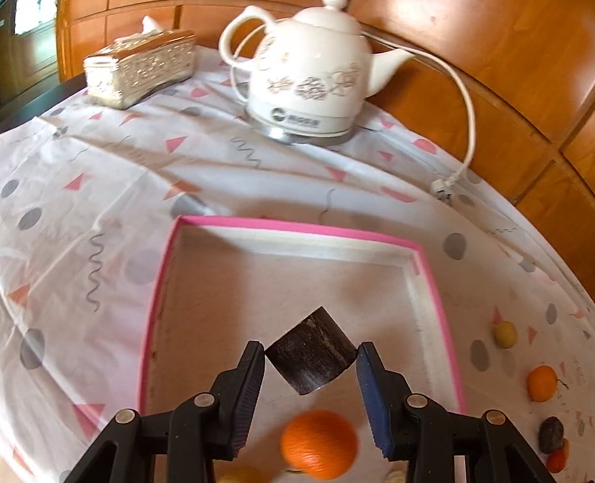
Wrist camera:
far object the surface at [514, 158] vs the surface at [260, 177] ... surface at [514, 158]
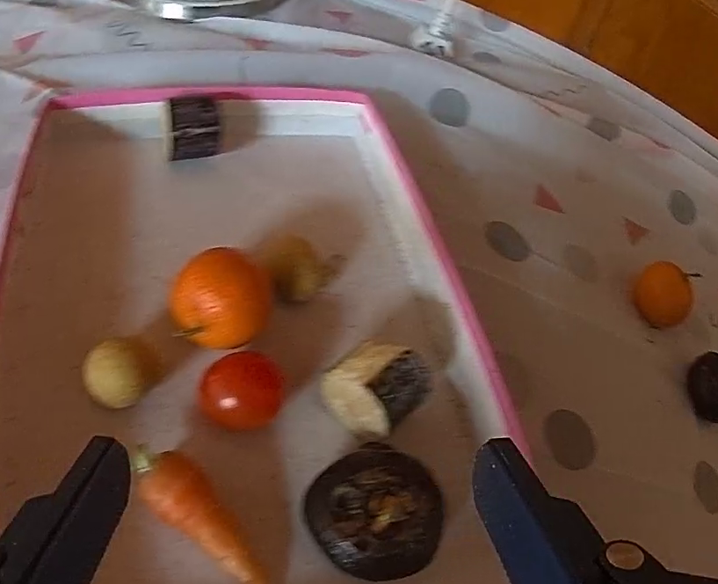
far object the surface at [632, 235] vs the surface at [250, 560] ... surface at [632, 235]
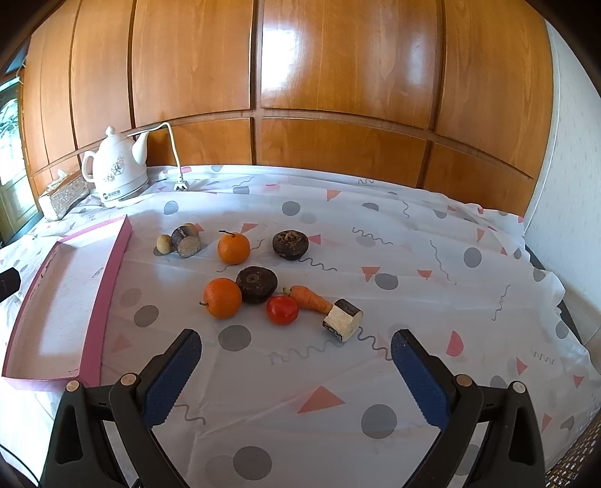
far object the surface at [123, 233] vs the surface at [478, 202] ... surface at [478, 202]
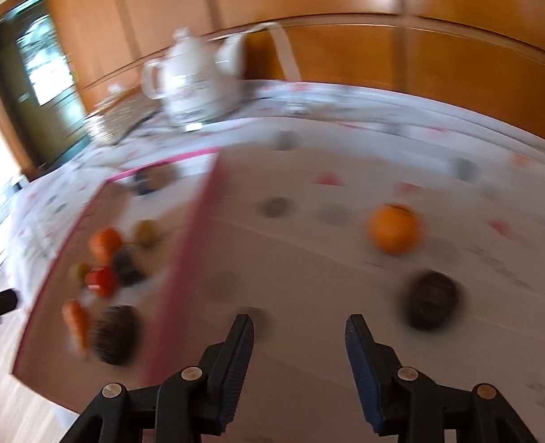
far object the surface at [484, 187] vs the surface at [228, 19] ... surface at [228, 19]
